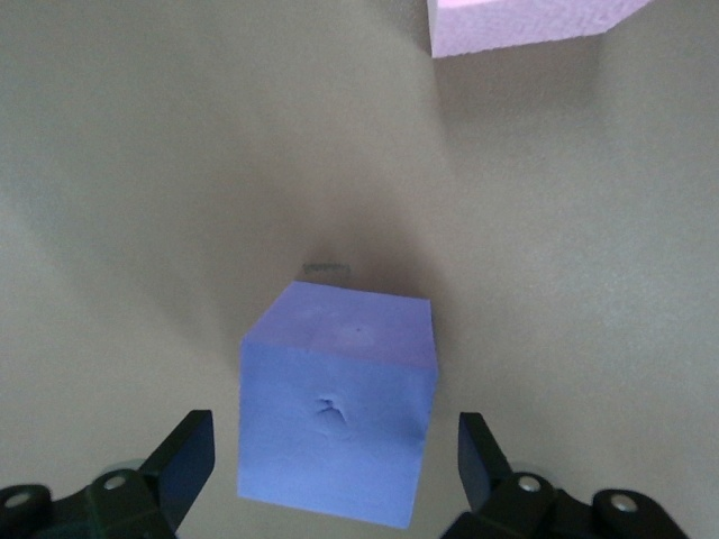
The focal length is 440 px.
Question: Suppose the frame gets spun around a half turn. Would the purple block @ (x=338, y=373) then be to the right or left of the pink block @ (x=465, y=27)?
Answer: right

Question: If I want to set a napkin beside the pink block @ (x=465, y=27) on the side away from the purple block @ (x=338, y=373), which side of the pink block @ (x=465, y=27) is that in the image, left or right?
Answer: right

